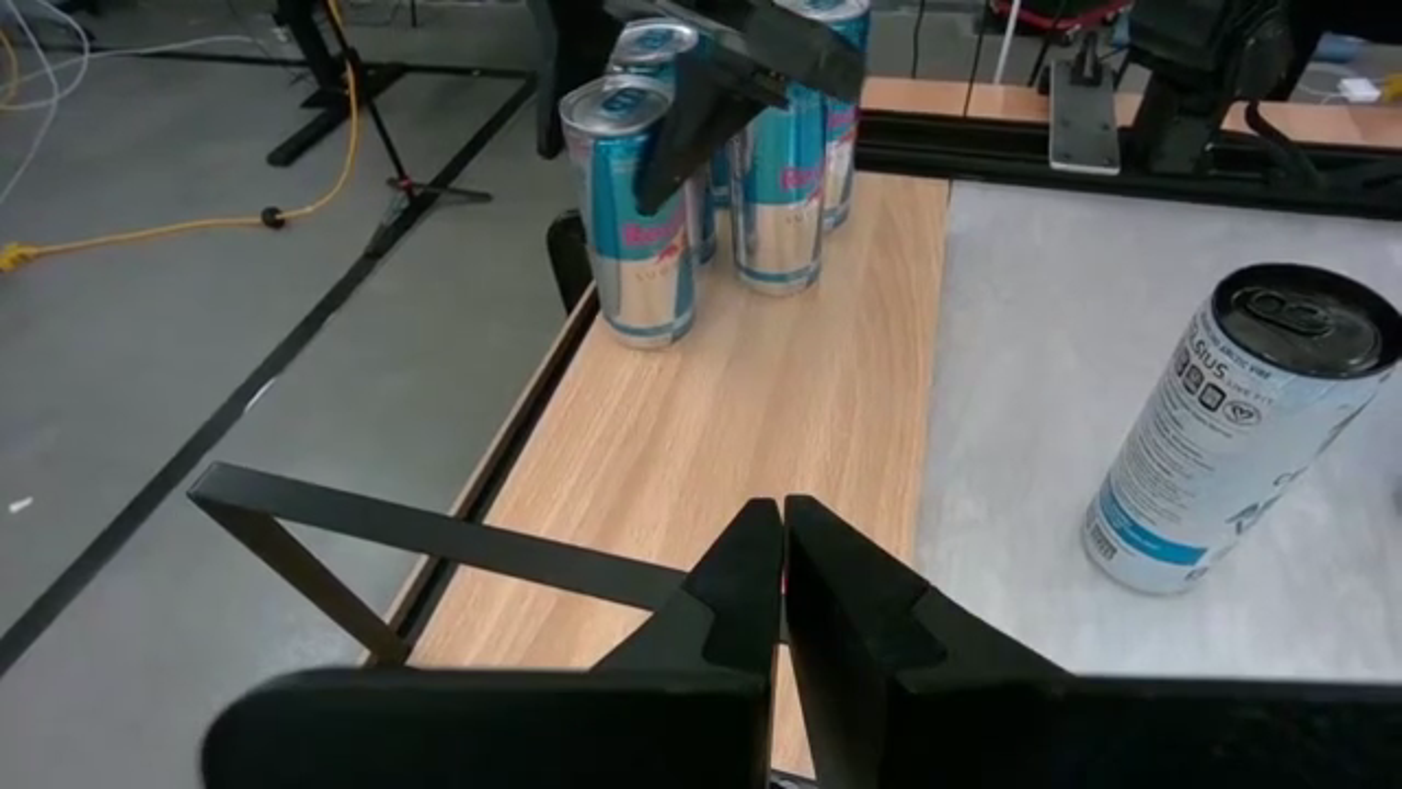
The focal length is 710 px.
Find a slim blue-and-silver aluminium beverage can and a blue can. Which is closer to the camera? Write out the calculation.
Slim blue-and-silver aluminium beverage can: pixel (616, 108), depth ≈ 31.3 cm
Blue can: pixel (776, 152), depth ≈ 35.1 cm
Depths: 31.3 < 35.1
Answer: slim blue-and-silver aluminium beverage can
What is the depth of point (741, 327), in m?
0.404
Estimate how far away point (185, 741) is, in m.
1.152
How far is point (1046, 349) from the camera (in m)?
0.441
